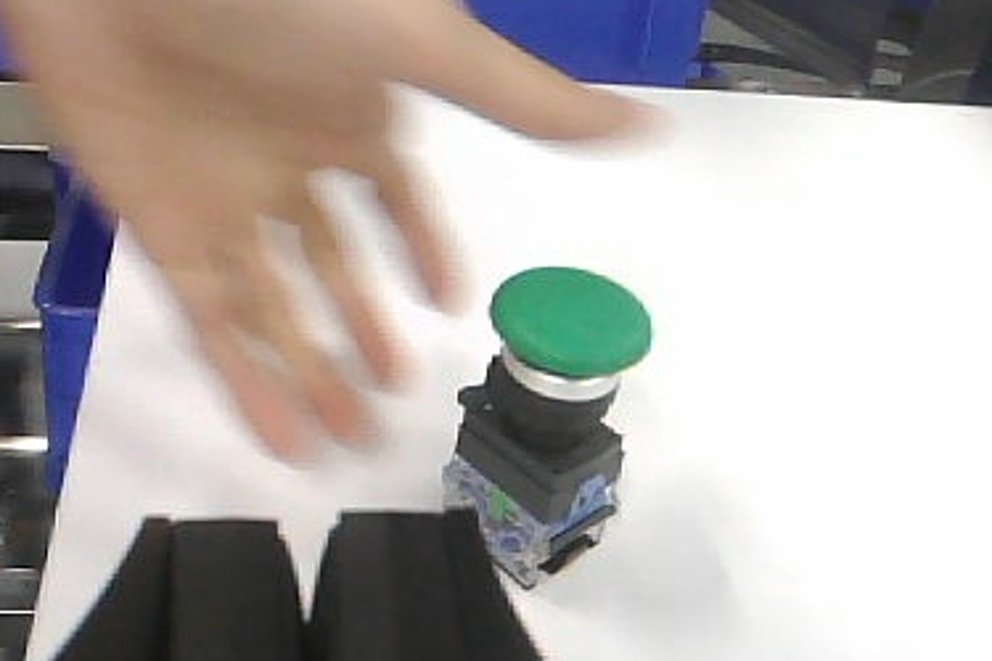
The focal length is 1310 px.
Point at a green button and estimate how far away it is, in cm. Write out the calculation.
Pixel: (575, 323)
Edges: (493, 322), (649, 322)
Size in pixels = 649 - 493 = 156 px
Physical size ≈ 3.5 cm
Depth = focal length · physical size / size in pixels = 1310 · 3.5 / 156 = 29.4 cm
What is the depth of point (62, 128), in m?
0.281
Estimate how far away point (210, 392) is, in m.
0.375
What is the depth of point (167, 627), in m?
0.096
